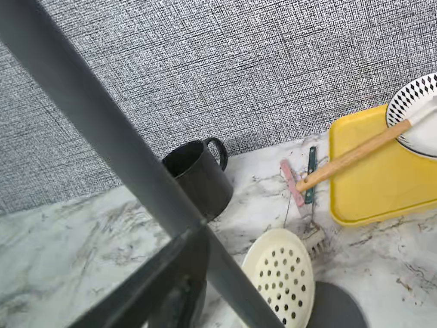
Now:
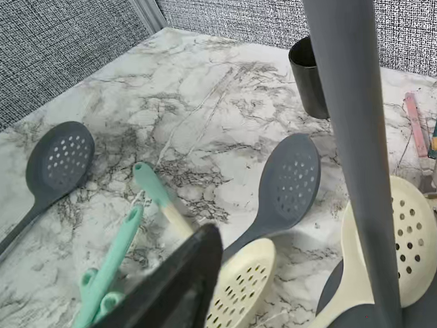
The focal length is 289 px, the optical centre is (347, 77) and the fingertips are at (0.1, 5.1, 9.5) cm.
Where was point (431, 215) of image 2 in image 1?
[303, 247]
